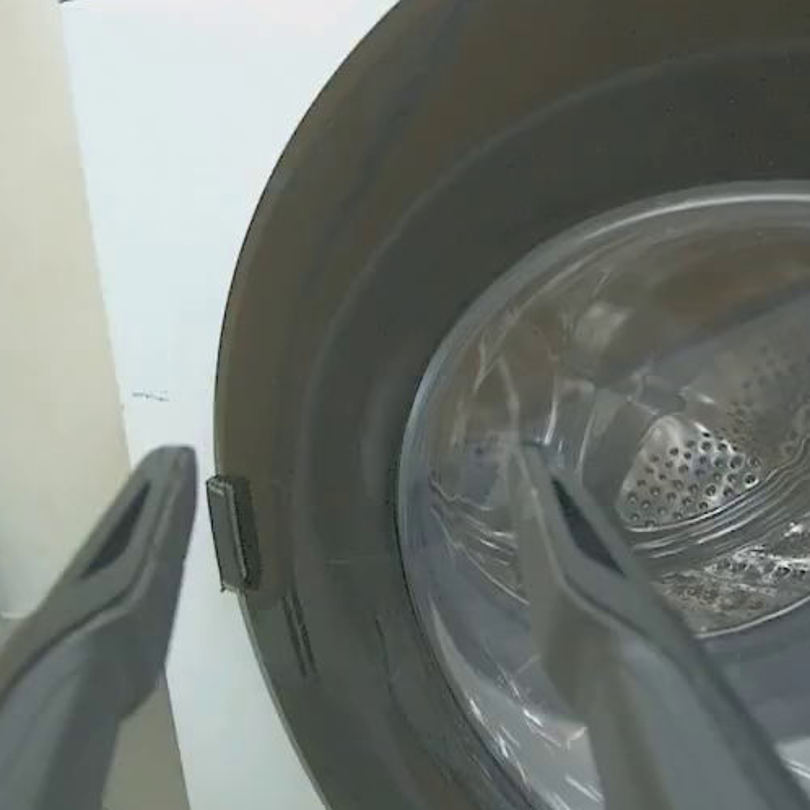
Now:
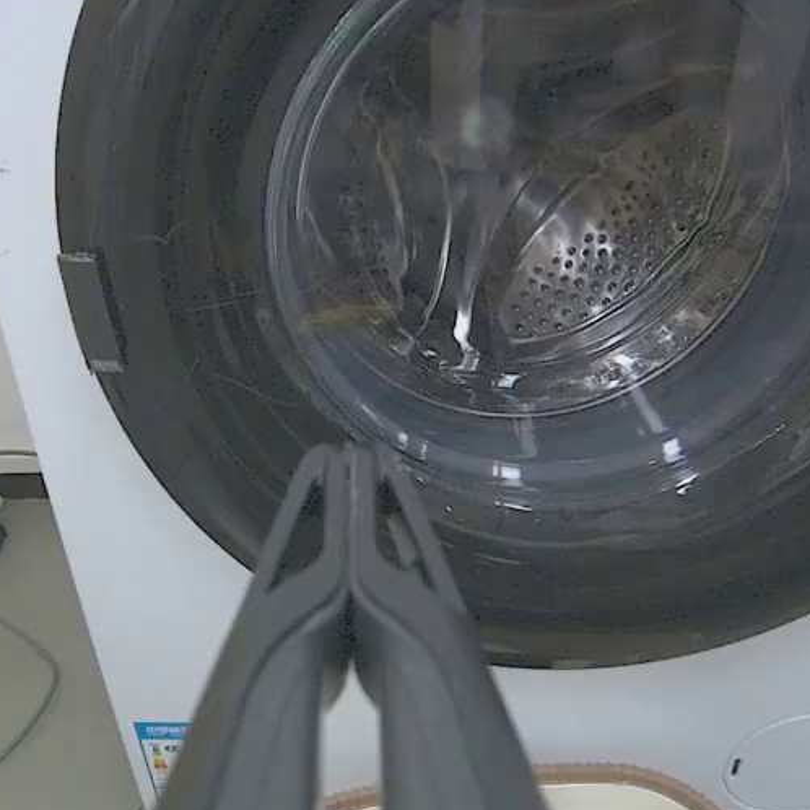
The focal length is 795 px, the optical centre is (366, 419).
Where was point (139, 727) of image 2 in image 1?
out of view
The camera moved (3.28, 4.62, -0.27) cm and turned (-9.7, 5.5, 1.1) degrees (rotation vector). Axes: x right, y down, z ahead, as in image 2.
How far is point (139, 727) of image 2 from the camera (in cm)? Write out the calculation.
In image 1: out of view, so can't triangulate
Depth ≈ 58.3 cm
